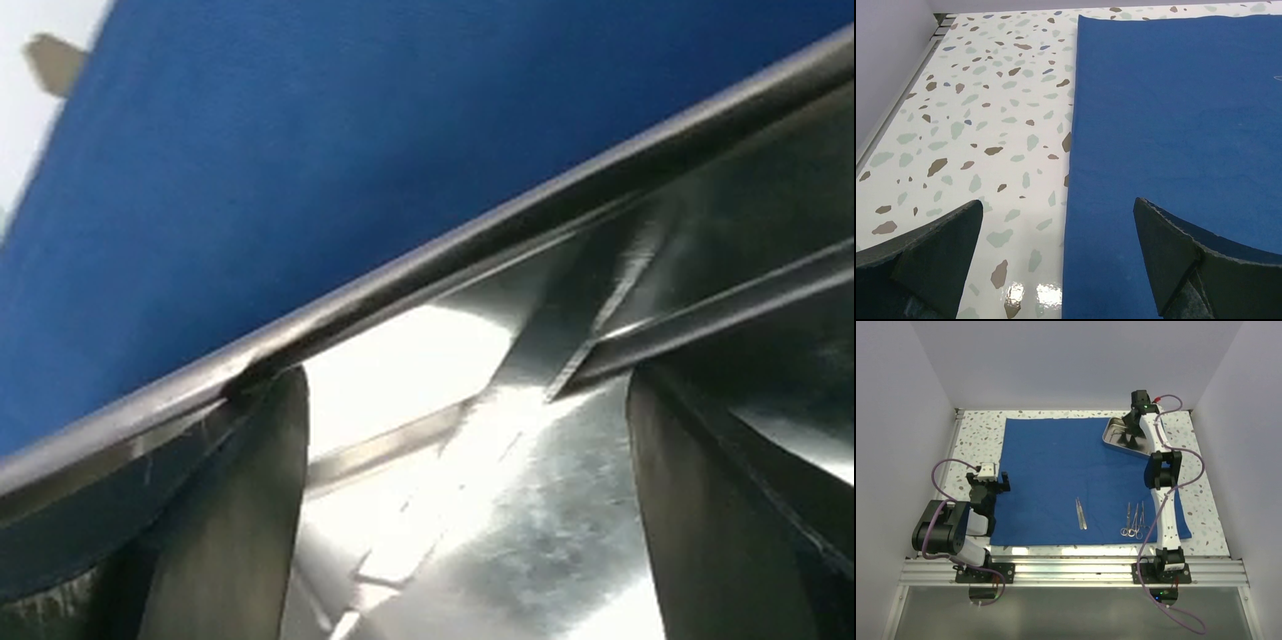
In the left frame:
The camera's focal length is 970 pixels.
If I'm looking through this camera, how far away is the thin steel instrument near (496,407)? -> Roughly 0.156 metres
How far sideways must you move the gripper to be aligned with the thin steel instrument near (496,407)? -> 0.004 metres to the right
